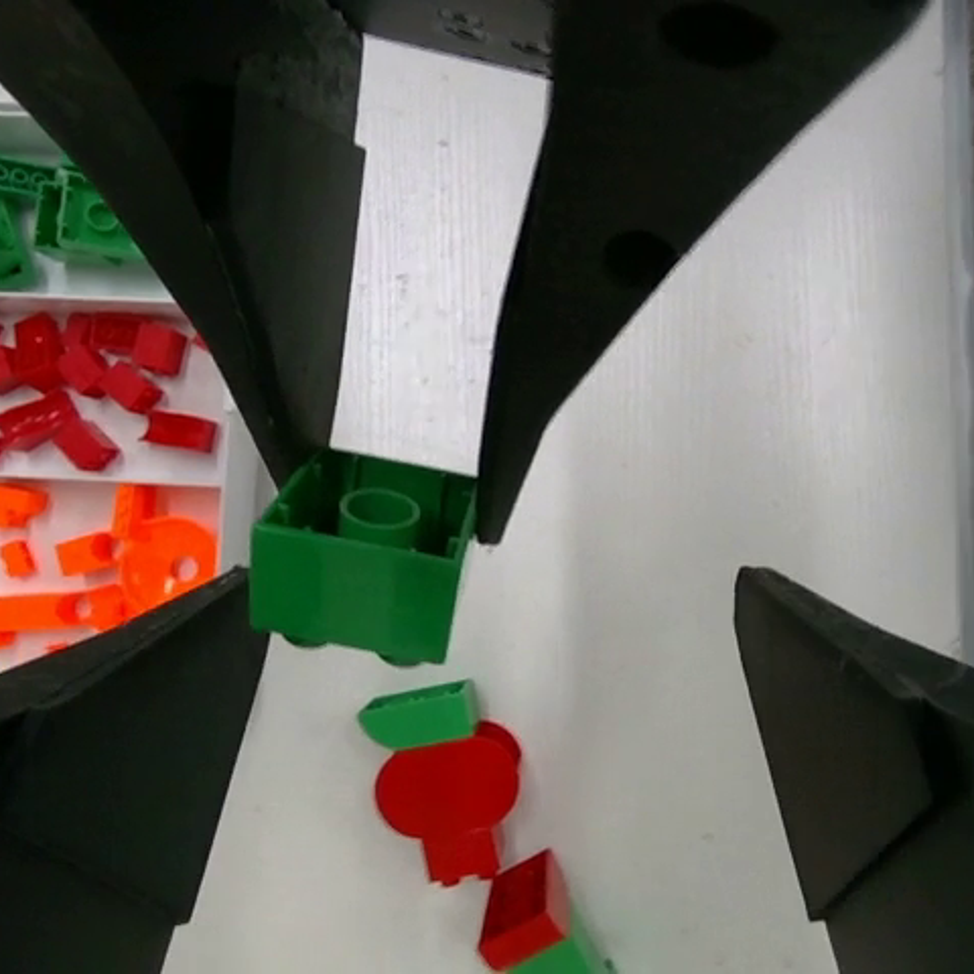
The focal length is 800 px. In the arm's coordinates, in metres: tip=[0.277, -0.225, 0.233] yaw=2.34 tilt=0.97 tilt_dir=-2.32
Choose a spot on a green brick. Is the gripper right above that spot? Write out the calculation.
Green brick: at (433, 715)
Spot straight below the gripper: (496, 584)
Error right in the picture ≈ -0.049 m
Error up in the picture ≈ -0.060 m
Picture right, in the arm's axes = (cos(yaw), sin(yaw)) = (cos(2.34), sin(2.34)) = (-0.696, 0.718)
Picture up, in the arm's axes = (-sin(yaw), cos(yaw)) = (-0.718, -0.696)
Move = error right × picture right + error up × picture up = -0.049 × (-0.696, 0.718) + (-0.060) × (-0.718, -0.696) = (0.077, 0.007) m
New position = tip + move = (0.277, -0.225) + (0.077, 0.007) = (0.354, -0.218) m
Length of the move = √(0.077² + 0.007²) = 0.077 m
Lined up (within 0.02 m)? 0.077 ≥ 0.02, so no
